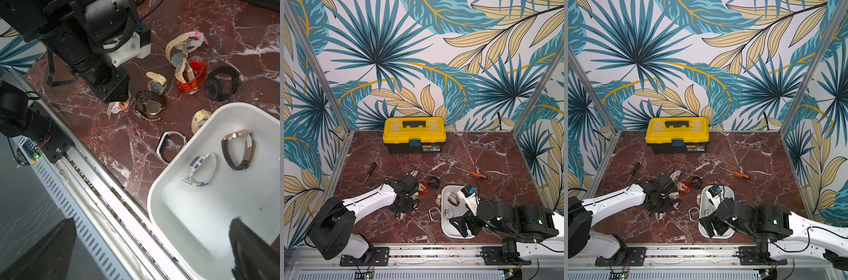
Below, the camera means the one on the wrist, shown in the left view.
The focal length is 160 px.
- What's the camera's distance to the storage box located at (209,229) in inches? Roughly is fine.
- 11 inches
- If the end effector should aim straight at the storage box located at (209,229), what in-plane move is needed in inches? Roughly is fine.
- right: 4 inches; down: 7 inches
